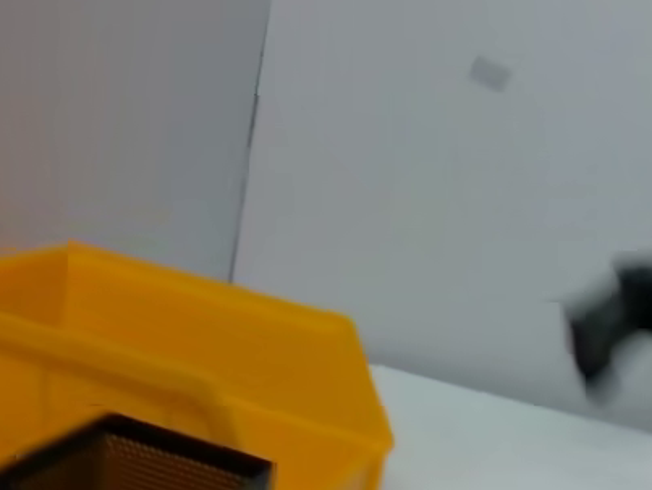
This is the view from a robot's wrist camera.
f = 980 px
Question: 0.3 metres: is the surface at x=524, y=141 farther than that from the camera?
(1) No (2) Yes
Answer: (2)

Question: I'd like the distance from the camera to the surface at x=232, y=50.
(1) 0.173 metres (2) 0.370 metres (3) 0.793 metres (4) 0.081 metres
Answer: (3)

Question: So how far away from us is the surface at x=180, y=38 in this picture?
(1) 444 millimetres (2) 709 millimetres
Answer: (2)

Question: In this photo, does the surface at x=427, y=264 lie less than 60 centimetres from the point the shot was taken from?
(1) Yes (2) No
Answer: (2)

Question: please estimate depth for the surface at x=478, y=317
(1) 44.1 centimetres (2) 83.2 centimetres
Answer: (2)

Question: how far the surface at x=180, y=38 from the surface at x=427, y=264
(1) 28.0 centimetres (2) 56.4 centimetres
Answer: (1)

